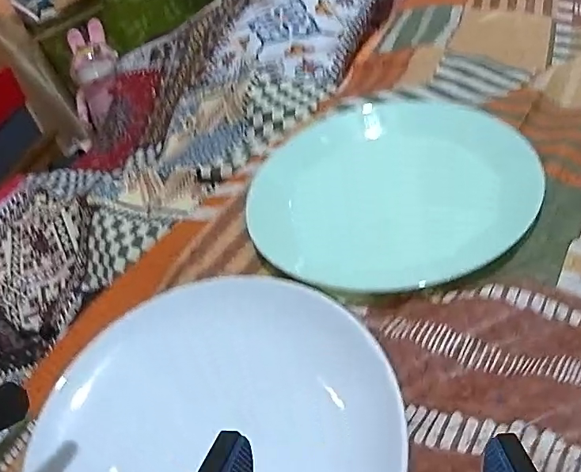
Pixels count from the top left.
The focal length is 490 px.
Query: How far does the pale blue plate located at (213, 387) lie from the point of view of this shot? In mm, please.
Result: 222 mm.
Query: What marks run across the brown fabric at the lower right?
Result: Rows of short whitish dashes
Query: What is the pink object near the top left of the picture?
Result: A toy rabbit figure
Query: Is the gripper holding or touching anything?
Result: The gripper doesn't appear to be holding anything; its jaws are open.
